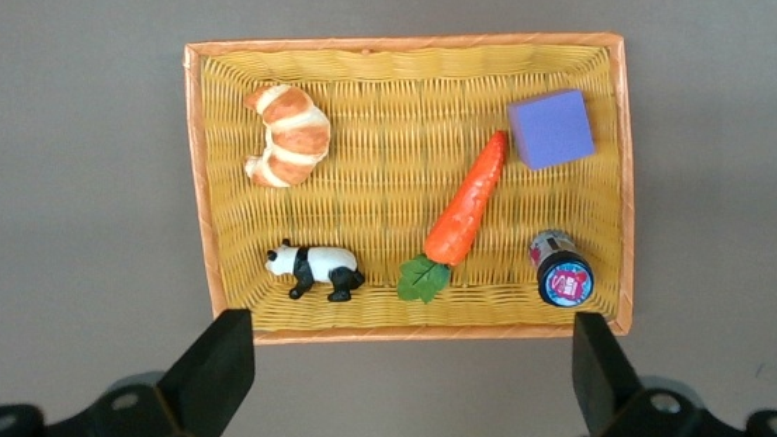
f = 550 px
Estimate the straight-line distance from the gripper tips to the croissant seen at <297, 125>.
0.367m

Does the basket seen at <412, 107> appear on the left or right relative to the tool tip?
left

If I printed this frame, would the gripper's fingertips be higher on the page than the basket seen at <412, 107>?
no

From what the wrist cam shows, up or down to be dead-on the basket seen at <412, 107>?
up

